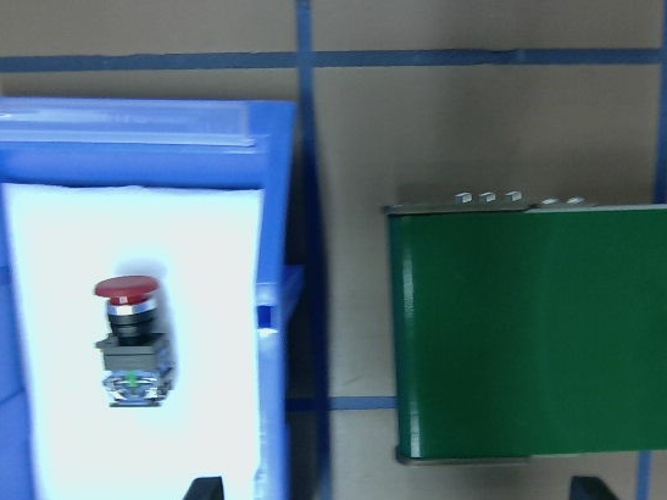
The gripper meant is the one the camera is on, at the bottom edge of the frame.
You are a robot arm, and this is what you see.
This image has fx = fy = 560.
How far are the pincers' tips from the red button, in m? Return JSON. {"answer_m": 0.262}
